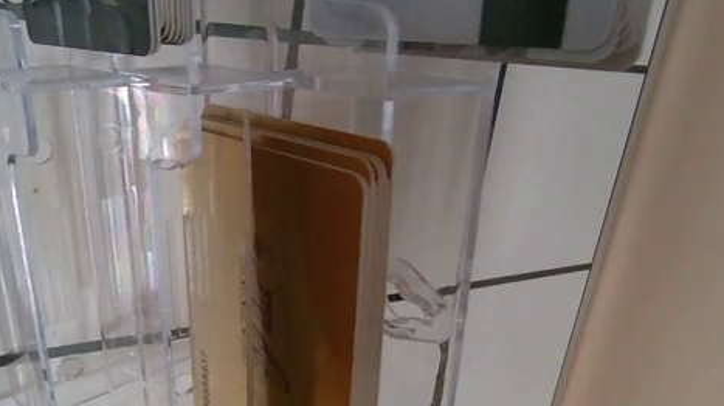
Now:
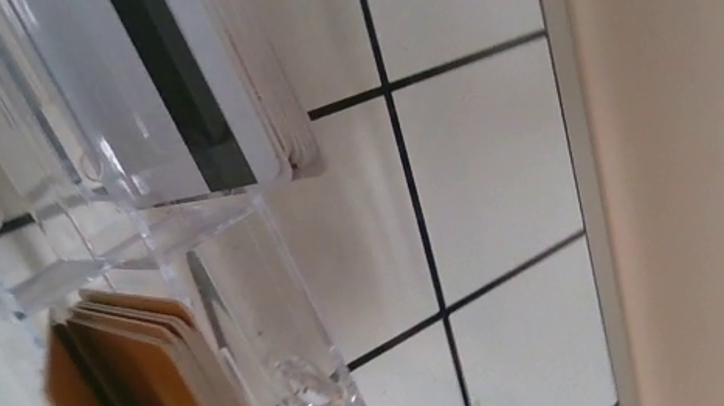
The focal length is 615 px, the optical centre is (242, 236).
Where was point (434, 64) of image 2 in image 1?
hidden
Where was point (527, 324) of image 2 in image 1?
[514, 324]
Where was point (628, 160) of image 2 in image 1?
[661, 217]
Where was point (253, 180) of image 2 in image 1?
[555, 44]
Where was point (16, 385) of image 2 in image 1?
[74, 174]
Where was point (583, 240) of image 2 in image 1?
[587, 271]
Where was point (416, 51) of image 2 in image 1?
hidden
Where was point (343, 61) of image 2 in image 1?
hidden
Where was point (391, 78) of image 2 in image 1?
hidden
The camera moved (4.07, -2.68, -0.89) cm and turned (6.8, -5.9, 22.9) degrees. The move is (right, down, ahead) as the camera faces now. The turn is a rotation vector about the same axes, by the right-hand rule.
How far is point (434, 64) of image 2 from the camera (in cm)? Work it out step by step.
Match in image 1: hidden, so can't triangulate
Estimated depth ≈ 25.6 cm
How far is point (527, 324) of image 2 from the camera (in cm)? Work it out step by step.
Match in image 1: (514, 324)
Lens distortion: small
Without the rotation = (514, 324) rotated by (-6.8, 5.9, -22.9) degrees = (626, 270)
Shift in x = 626 - 527 = 99 px
Pixels from centre = 626 - 242 = 384 px
Depth = (focal length * move right - pixels from centre * move ahead) / shift = (615 * 4.07 - 384 * (-0.89)) / 99 = (2503.05 - (-341.76)) / 99 = 2844.81 / 99 = 28.7 cm
